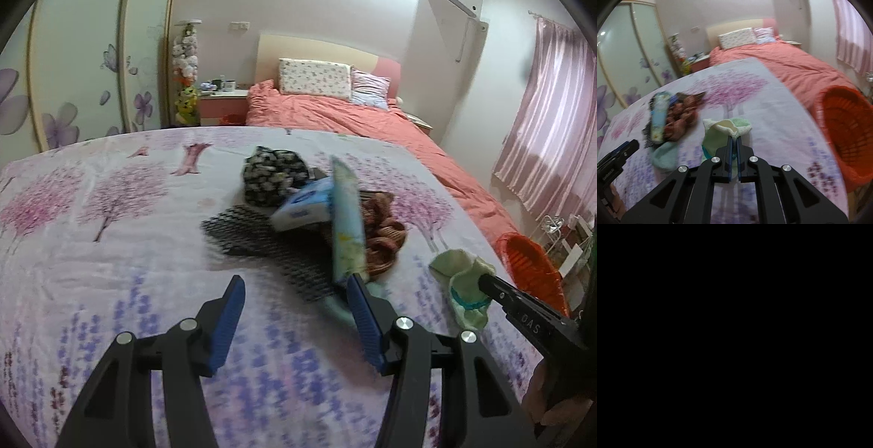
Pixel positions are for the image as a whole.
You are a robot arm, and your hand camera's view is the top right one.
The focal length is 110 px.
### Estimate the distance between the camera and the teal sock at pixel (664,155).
136 millimeters

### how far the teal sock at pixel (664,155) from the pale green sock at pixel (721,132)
112 millimeters

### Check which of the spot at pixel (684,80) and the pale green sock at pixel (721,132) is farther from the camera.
The spot at pixel (684,80)

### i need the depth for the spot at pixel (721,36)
1580 millimeters

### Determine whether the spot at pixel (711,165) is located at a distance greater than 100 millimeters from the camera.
No

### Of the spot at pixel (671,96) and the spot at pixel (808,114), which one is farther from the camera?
The spot at pixel (671,96)

